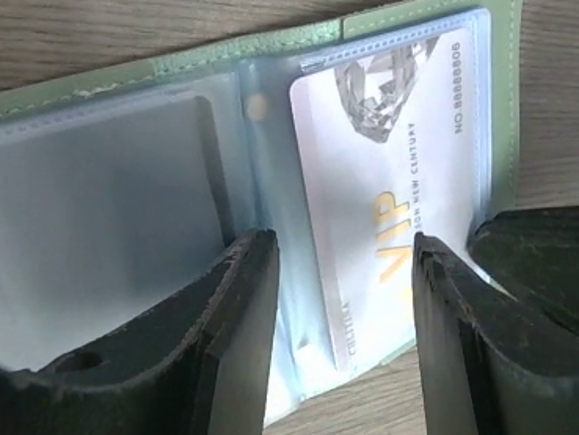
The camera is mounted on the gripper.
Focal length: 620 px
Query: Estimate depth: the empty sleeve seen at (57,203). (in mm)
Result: around 130 mm
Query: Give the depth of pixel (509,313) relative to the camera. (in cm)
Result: around 9.1 cm
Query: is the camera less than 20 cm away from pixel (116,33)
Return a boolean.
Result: true
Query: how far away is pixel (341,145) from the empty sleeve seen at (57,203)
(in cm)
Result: around 6.4 cm
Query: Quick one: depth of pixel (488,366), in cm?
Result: around 7.1 cm
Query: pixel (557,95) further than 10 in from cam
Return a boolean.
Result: false
